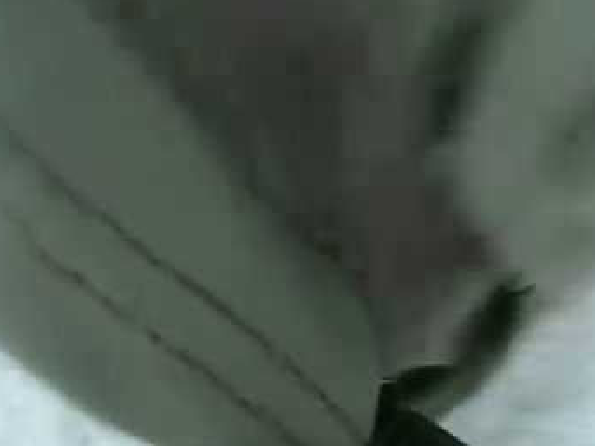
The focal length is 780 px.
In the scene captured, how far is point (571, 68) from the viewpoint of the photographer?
0.557ft

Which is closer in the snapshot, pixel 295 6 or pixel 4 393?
pixel 295 6

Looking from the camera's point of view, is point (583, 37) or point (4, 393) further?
point (4, 393)

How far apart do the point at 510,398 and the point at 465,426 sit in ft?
0.047

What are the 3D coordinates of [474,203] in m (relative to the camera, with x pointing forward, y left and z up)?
(0.184, -0.042, 0.005)

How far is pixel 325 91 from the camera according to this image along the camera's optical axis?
0.570ft

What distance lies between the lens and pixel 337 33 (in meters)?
0.170

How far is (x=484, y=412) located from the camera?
0.658 feet

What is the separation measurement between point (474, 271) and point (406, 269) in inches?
0.66

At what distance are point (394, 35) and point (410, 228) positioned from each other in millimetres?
45

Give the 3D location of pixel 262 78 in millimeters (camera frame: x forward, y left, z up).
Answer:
(171, 7, 31)

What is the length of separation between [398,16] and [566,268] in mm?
71

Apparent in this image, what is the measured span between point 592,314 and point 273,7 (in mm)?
108

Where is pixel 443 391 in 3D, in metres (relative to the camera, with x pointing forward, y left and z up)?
(0.193, -0.037, -0.042)

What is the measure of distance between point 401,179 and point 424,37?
0.033 metres

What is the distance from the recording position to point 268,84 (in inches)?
6.76

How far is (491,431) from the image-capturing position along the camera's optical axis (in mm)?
206

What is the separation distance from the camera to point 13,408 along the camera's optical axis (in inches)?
8.40

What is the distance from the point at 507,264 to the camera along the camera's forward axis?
187mm

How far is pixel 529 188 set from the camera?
7.12 inches
